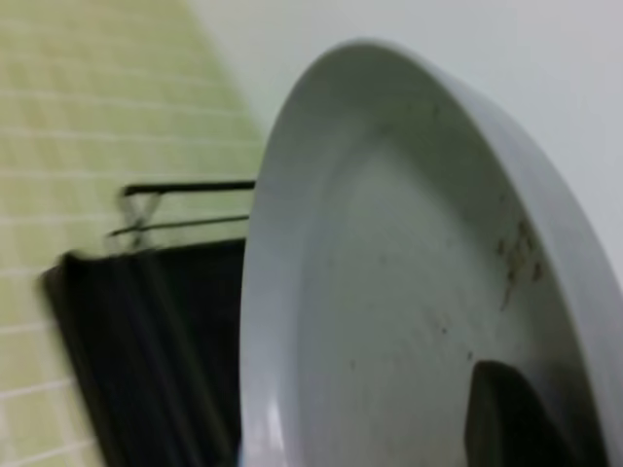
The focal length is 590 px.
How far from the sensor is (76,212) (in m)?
0.55

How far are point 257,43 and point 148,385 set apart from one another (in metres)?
0.43

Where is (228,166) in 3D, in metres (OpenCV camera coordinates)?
(-0.085, -0.098, 0.692)

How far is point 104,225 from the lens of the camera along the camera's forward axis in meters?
0.56

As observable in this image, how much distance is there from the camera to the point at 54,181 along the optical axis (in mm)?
554

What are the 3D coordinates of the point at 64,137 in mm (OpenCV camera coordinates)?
(-234, -112, 591)

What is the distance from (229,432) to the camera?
1.636 ft

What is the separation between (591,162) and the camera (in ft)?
1.39

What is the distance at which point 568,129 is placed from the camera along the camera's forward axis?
42.7cm

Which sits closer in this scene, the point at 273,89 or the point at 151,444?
the point at 151,444

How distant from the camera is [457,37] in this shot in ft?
1.59

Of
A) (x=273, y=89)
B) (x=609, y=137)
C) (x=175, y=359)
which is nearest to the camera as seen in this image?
(x=609, y=137)

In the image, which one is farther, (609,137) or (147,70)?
(147,70)

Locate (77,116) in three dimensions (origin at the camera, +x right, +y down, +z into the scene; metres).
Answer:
(-0.231, -0.139, 0.616)

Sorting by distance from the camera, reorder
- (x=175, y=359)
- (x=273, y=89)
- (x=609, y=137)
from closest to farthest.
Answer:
1. (x=609, y=137)
2. (x=175, y=359)
3. (x=273, y=89)

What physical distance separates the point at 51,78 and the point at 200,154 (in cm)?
17.1

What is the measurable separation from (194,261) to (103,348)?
0.441ft

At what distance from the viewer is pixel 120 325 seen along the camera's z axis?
50.3cm

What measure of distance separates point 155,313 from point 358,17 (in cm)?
33.8

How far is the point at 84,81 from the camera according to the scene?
64.8 cm

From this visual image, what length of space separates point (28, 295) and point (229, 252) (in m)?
0.20

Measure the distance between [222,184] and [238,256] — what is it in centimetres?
8.8

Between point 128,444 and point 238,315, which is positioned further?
point 238,315
